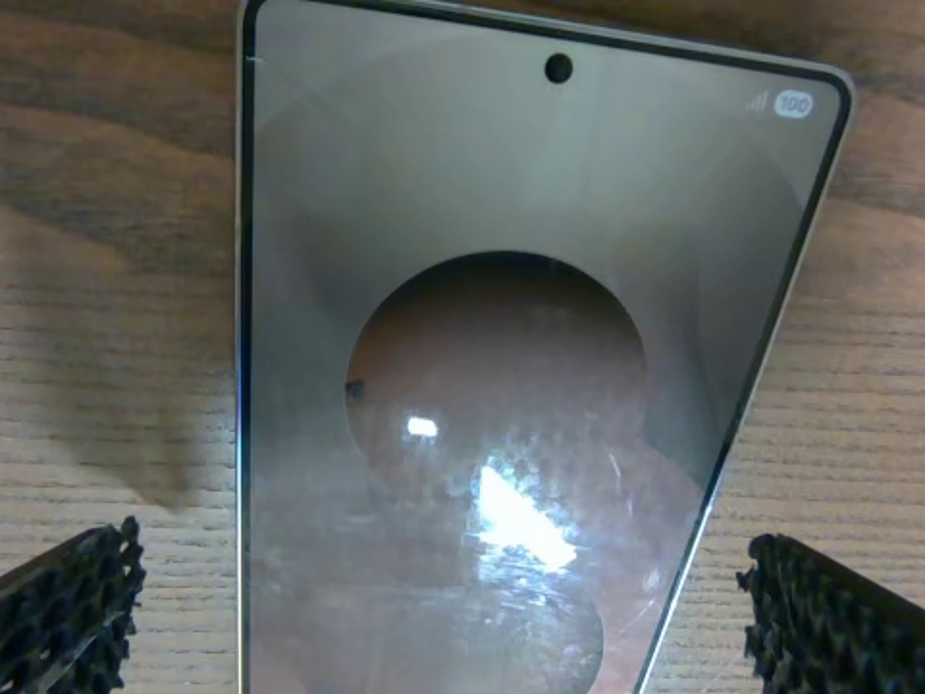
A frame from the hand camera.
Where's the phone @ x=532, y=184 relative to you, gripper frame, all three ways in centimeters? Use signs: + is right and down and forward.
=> (1.1, -5.4, 1.7)
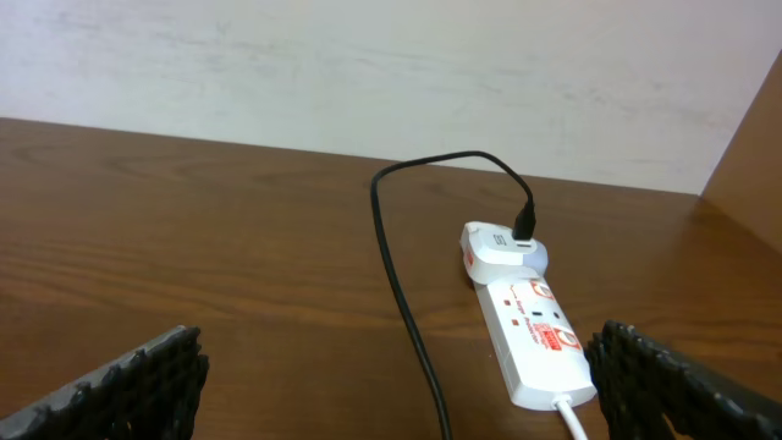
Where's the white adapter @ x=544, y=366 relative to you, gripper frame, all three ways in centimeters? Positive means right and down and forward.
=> (11.2, 14.4, 14.3)
